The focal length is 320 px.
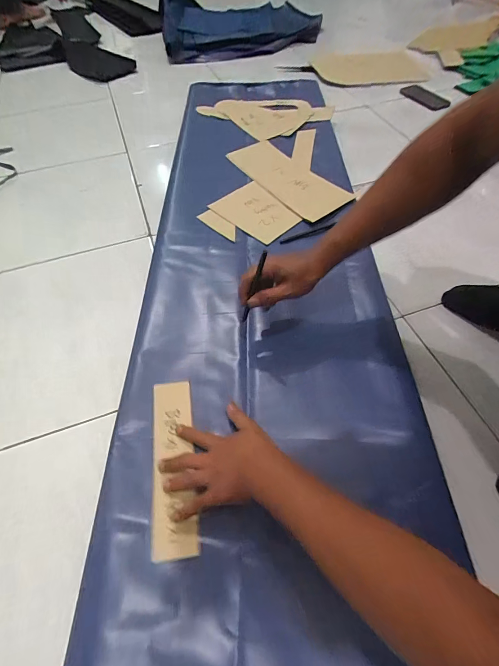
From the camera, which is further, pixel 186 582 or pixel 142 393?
pixel 142 393

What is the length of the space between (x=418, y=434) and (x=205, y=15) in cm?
182.6

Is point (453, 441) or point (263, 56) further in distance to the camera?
point (263, 56)

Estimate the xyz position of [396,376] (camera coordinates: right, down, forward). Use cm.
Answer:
(23.2, 6.8, 51.0)

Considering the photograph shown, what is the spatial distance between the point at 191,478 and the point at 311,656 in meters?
0.219

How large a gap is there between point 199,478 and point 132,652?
17.0cm

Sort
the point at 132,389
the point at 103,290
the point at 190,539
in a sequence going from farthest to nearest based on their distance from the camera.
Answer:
the point at 103,290, the point at 132,389, the point at 190,539

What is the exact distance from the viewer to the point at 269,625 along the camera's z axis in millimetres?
349

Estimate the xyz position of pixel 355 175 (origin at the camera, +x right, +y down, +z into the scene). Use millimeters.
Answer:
(356, -529, 1085)

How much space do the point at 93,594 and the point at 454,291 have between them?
2.358ft

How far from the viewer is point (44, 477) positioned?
46.3 cm

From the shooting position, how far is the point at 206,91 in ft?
3.603

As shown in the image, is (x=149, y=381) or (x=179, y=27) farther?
(x=179, y=27)

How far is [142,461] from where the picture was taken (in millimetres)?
459

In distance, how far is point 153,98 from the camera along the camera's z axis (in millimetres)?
1275

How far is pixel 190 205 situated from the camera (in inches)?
29.94

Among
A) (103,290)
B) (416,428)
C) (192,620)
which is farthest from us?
(103,290)

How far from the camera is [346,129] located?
3.363ft

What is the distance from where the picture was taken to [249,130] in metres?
0.979

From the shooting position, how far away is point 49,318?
62.0 centimetres

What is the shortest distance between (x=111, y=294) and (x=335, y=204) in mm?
531

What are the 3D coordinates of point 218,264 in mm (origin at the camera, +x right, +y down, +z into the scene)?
(-64, -139, 661)

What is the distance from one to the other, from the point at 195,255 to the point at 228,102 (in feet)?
2.311
